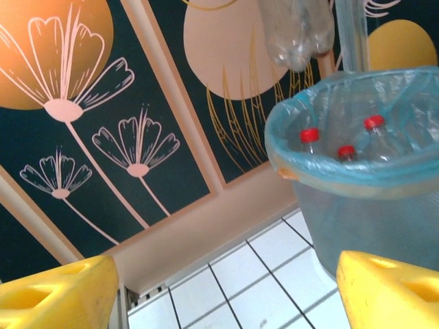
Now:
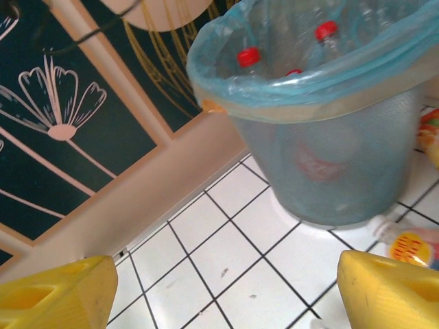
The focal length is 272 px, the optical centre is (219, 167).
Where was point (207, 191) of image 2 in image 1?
[249, 242]
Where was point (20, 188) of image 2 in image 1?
[92, 212]
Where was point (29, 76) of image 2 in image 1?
[126, 123]
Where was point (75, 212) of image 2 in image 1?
[128, 241]
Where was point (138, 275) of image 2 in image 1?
[177, 312]
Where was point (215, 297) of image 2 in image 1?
out of view
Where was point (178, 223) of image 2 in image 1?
[219, 268]
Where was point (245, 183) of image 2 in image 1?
[287, 240]
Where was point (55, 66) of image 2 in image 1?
[147, 118]
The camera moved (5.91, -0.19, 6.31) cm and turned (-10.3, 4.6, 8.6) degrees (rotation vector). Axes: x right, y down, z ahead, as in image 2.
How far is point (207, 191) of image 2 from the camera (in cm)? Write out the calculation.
Same point in image 1: (249, 242)
Lens distortion: small
With the camera's turn undone = (249, 242) rotated by (10.3, -4.6, -8.6) degrees = (233, 188)
Parallax in x = 233 − 207 = 26 px
Pixels from centre = 233 − 219 = 14 px
Depth = (focal length × move right − pixels from centre × move ahead) / parallax = (272 × 5.91 − 14 × 6.31) / 26 = (1607.52 − 88.34) / 26 = 1519.18 / 26 = 58.4 cm
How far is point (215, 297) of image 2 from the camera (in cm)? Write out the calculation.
Same point in image 1: out of view, so can't triangulate
Depth by eye ≈ 41.8 cm
